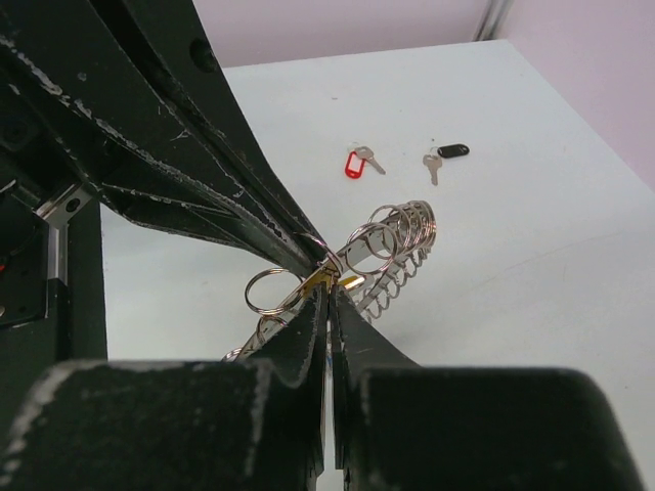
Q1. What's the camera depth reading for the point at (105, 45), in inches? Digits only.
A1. 3.8

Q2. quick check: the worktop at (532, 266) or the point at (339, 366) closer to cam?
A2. point at (339, 366)

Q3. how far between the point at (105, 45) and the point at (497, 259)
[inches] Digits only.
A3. 17.6

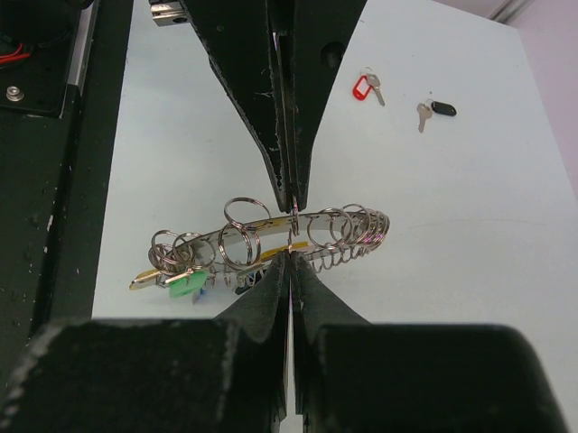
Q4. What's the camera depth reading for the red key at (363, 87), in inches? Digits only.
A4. 19.8

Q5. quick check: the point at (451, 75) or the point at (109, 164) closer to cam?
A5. point at (109, 164)

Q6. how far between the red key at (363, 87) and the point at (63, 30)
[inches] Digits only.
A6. 14.5

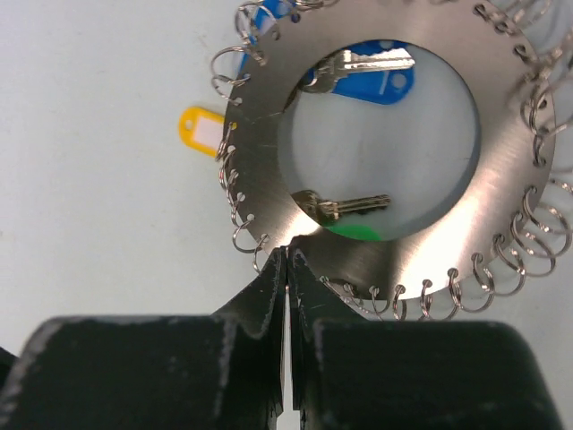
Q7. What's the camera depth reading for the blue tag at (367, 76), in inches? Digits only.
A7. 6.4

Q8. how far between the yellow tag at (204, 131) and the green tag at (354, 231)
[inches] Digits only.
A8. 3.9

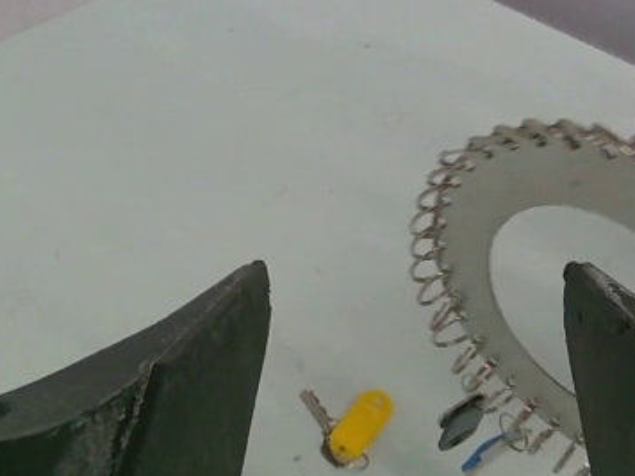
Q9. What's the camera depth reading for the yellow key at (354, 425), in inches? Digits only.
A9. 16.4

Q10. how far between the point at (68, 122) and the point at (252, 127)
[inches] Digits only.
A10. 5.8

